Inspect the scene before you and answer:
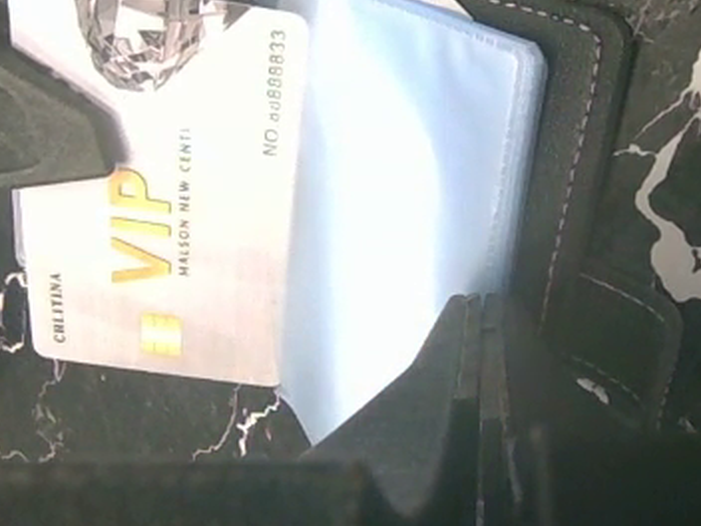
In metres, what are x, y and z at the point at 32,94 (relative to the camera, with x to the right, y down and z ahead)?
(-0.056, -0.031, 0.165)

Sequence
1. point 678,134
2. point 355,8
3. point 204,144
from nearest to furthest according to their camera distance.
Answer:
point 678,134 → point 355,8 → point 204,144

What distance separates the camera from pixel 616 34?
0.408 feet

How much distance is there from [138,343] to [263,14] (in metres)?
0.083

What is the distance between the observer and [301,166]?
0.551 ft

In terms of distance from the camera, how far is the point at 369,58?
0.150 m

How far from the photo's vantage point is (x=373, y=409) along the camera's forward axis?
0.308ft

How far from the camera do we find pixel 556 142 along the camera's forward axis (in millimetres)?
136

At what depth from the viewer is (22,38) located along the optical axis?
0.169m

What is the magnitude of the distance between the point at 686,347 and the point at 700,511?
11.2 cm

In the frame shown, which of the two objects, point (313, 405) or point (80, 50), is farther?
point (313, 405)

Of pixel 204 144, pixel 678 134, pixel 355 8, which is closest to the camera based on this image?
pixel 678 134

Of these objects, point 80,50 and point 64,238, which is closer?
point 80,50

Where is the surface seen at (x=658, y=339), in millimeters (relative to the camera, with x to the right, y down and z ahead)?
(51, 13, 138)

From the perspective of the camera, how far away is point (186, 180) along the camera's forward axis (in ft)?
0.581

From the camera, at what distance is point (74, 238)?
0.191 metres

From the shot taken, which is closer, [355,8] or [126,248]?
[355,8]

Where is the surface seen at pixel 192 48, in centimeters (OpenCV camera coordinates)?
(-2.8, -4.0, 16.3)

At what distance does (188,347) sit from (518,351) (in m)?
0.105

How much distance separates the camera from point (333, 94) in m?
0.157

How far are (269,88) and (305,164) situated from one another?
0.016 metres

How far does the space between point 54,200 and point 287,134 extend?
5.3 cm
